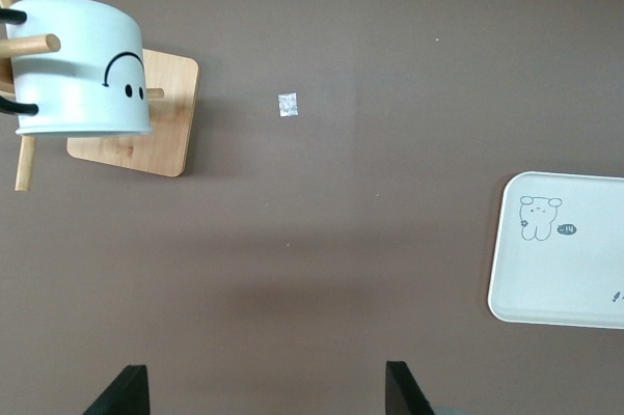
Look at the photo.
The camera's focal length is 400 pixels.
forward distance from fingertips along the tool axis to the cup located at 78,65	11.7 centimeters.
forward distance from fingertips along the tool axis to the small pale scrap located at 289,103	40.1 centimeters.
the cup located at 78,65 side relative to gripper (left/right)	Left.
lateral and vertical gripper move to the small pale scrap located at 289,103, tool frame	0.2 centimeters right, 18.7 centimeters up.
